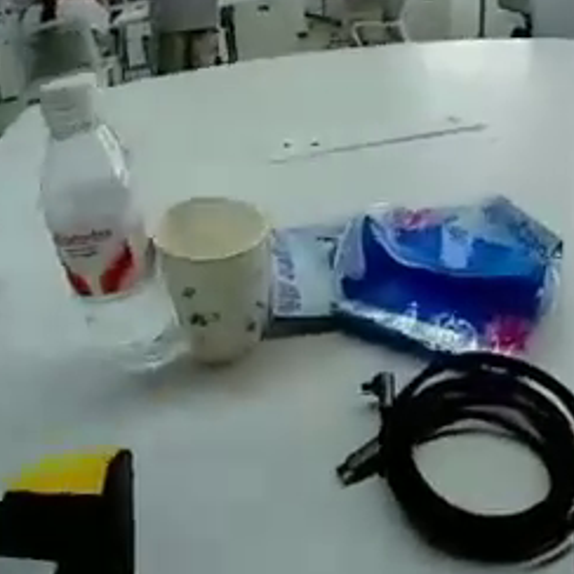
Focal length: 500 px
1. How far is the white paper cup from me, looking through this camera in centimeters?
Approximately 28.9 cm.
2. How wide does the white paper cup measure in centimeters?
Approximately 5.8 cm.
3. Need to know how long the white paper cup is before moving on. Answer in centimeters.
Approximately 9.8 cm.
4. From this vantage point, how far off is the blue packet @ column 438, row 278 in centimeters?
Approximately 30.2 cm.
